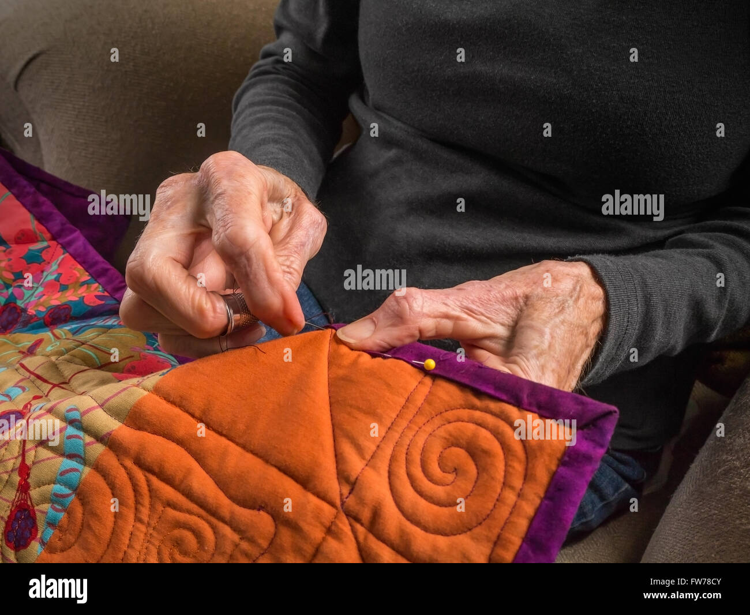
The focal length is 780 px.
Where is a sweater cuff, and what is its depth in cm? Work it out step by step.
Position in the image: (615, 317)
Edges: (606, 379), (615, 257)
Size in the image = √((615 − 606)² + (379 − 257)²) = 122 px
True size ≈ 6.5 cm
Distance = focal length × true size ÷ size in the image = 780 × 6.5 ÷ 122 = 41.6 cm
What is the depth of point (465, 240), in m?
0.491
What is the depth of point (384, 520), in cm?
34.0
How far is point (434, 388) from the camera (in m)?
0.368
